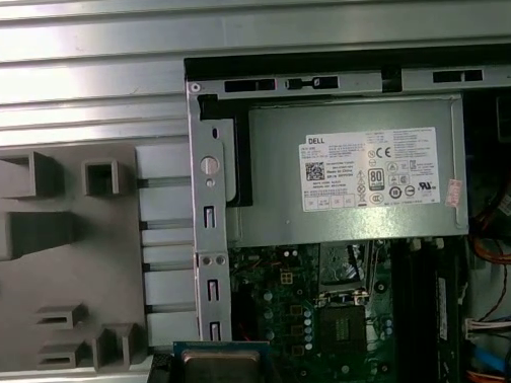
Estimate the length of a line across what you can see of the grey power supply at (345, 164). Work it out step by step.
True span ≈ 7.8 cm
Edge pixels: (342, 100), (350, 240)
Span in pixels = √((350 − 342)² + (240 − 100)²) = 140 px
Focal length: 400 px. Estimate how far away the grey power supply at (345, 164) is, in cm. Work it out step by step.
Depth = focal length × true span / span in pixels = 400 × 7.8 / 140 = 22.3 cm
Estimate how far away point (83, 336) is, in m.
0.374
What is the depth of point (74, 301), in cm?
37.5
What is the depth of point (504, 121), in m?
0.225
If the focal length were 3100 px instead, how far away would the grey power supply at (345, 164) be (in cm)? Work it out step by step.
Depth = focal length × true span / span in pixels = 3100 × 7.8 / 140 = 172.7 cm
